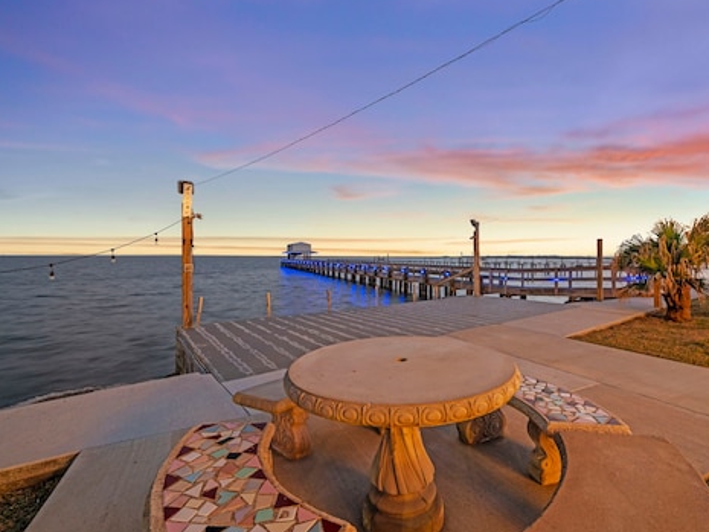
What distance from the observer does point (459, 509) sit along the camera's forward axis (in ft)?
7.95

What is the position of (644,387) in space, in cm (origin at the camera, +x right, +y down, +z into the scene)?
(330, 138, 406)

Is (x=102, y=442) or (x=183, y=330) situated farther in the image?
(x=183, y=330)

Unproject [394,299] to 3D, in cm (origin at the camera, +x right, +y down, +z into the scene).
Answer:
(323, 254, 2951)

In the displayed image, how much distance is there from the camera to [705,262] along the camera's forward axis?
6980 mm

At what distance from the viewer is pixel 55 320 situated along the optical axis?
77.7 feet

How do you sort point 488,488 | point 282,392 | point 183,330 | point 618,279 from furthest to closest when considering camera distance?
point 618,279 > point 183,330 > point 282,392 > point 488,488

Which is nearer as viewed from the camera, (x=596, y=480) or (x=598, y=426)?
(x=596, y=480)

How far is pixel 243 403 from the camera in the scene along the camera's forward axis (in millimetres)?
3220

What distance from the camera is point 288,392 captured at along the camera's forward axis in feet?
7.60

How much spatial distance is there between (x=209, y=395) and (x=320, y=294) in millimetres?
29857

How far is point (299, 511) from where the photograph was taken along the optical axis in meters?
1.72

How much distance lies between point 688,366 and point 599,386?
166 cm

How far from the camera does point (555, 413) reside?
2.46 meters

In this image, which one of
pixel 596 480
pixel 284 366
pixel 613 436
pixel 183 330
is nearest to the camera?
pixel 596 480

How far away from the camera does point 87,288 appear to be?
45.3m

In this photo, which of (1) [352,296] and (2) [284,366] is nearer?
(2) [284,366]

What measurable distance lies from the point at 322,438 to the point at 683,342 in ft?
20.3

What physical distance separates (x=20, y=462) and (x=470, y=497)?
339 centimetres

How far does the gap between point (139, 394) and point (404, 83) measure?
291 inches

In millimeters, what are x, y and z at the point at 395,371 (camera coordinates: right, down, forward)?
(281, 671, 2484)

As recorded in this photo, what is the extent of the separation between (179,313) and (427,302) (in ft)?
64.5

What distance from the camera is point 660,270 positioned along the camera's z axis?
287 inches
